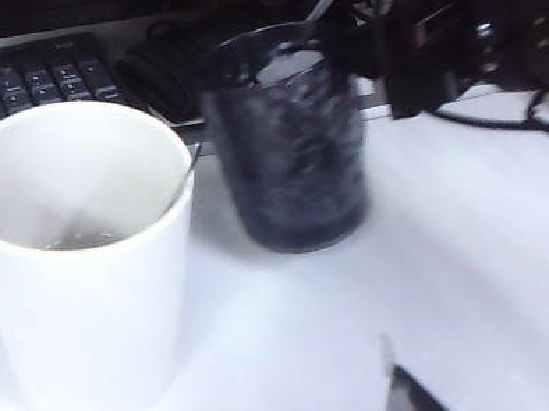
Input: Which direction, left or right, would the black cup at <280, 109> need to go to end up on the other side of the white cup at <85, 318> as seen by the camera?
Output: Left
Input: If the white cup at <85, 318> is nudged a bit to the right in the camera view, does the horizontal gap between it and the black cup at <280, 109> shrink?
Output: Yes
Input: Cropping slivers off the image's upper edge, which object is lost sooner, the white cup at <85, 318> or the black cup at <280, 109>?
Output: The black cup
